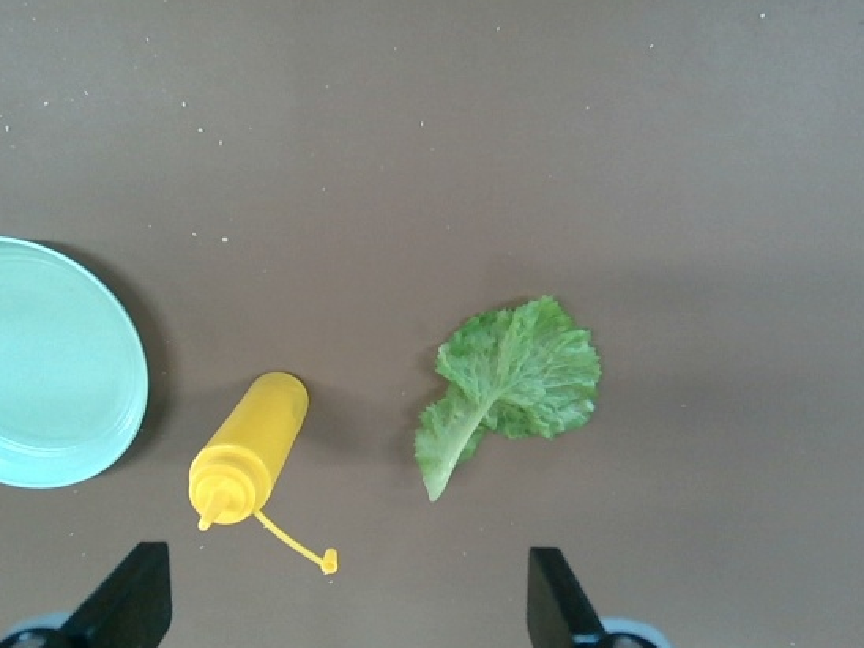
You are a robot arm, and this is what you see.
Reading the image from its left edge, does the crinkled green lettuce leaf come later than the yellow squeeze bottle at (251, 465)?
Yes.
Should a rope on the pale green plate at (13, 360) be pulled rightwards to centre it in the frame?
Yes.
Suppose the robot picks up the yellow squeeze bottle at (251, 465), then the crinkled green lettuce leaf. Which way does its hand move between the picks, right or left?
Right.
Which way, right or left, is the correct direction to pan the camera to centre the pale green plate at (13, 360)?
Left.
